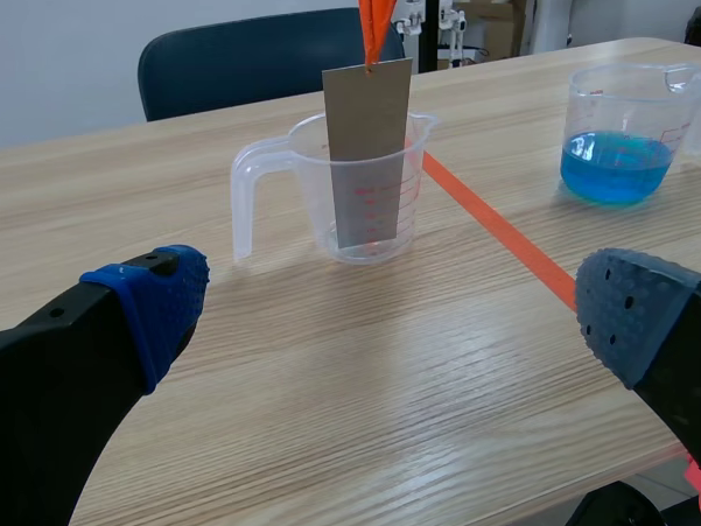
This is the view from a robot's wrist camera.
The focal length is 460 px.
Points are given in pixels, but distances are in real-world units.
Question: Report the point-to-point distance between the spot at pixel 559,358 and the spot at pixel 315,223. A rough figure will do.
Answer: about 17 cm

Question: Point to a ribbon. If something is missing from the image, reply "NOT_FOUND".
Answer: 376,14

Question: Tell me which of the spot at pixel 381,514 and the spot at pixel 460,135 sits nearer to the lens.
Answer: the spot at pixel 381,514

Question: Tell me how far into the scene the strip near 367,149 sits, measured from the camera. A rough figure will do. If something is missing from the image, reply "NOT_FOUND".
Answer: about 26 cm

